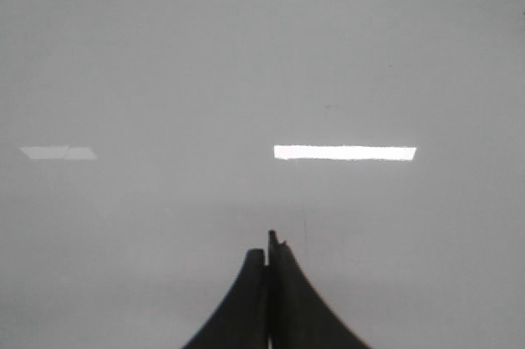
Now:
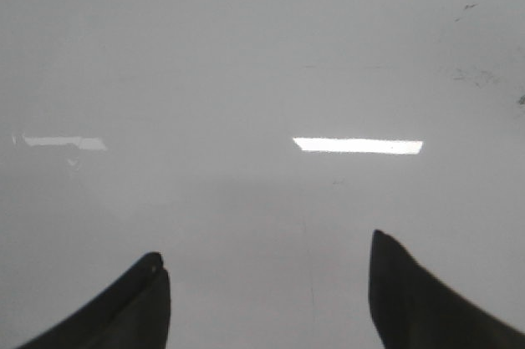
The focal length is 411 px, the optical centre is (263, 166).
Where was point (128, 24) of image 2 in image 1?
out of view
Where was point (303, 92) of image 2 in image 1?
[292, 9]
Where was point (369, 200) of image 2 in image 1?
[366, 124]
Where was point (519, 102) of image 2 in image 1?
out of view
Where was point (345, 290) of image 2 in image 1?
[341, 222]
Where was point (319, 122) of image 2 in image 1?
[311, 41]
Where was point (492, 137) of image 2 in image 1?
[498, 51]
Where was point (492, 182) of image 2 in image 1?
[499, 100]
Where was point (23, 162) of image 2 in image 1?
out of view
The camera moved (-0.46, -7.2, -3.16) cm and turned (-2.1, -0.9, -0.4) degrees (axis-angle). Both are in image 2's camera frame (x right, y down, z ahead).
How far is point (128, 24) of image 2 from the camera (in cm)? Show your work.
Match in image 1: out of view, so can't triangulate
Estimated depth ≈ 37.2 cm
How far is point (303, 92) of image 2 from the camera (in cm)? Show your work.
Match in image 1: (292, 9)
Lens distortion: small
Corrected for the turn = (292, 9) rotated by (2.1, 0.9, 0.4) degrees = (300, -8)
Shift in y = -8 − 92 = -100 px
Pixels from centre = -8 − 166 = -174 px
Depth = (focal length × move down − pixels from centre × move ahead) ÷ shift = (411 × (-7.2) − (-174) × (-3.16)) ÷ (-100) = (-2959.2 − 549.84) ÷ (-100) = -3509.04 ÷ (-100) = 35.1 cm
